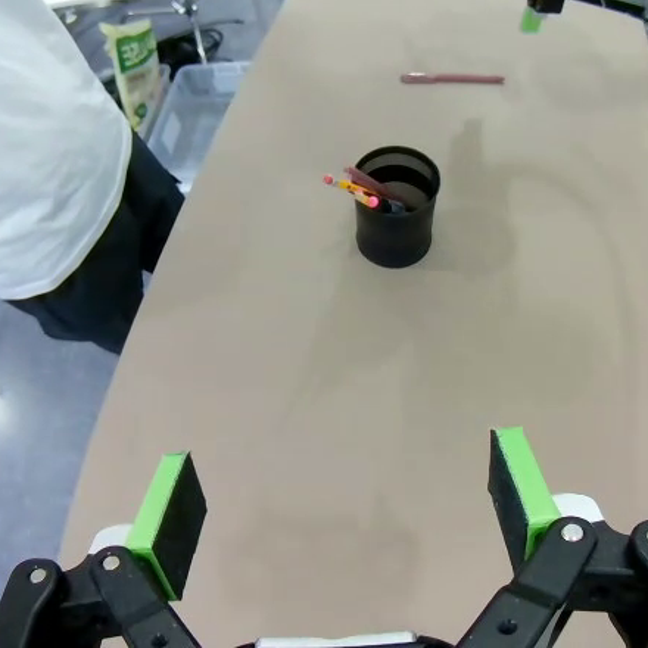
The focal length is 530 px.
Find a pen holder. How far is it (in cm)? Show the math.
Location: (391, 239)
Endpoints: (394, 267), (399, 148)
Apparent span = √((399 − 394)² + (267 − 148)²) = 119 px
Physical span ≈ 12.3 cm
Depth = focal length × physical span / apparent span = 530 × 12.3 / 119 = 54.8 cm
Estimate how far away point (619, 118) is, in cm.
62.5
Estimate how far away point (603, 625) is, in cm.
39.0
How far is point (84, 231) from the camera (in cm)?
71.1
